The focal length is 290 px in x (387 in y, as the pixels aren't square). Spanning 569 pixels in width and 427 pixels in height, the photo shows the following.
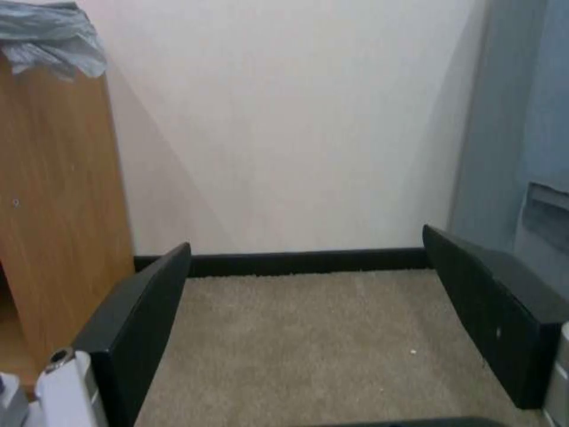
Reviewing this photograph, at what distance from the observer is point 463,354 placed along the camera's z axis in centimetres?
59.0

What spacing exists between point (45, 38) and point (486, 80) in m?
0.77

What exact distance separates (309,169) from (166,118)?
1.123 ft

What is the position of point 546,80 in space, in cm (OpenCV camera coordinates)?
(44.7, -17.1, 48.6)

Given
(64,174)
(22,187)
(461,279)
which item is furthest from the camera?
(64,174)

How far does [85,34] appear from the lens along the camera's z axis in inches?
14.46

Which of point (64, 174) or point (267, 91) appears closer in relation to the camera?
point (64, 174)

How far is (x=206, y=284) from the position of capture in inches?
29.76

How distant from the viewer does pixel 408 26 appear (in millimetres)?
620

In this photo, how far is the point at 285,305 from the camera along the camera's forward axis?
701 mm

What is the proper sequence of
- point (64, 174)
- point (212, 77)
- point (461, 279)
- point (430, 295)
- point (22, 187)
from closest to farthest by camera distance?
point (461, 279)
point (22, 187)
point (64, 174)
point (212, 77)
point (430, 295)

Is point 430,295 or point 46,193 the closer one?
point 46,193

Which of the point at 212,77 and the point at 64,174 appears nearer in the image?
the point at 64,174

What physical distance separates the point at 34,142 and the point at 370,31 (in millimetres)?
629

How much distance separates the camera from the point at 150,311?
96mm

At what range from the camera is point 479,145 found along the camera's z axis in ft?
2.06

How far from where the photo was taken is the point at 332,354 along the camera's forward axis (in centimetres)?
59.2

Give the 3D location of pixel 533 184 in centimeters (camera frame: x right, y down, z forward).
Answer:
(40.8, -3.7, 46.7)

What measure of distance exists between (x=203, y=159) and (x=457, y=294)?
0.65m

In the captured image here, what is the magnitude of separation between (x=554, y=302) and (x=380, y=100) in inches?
25.50

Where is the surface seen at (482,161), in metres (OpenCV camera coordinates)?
(0.429, -0.087, 0.621)

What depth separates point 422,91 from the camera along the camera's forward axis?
0.66 meters

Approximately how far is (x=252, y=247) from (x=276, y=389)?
0.30 metres
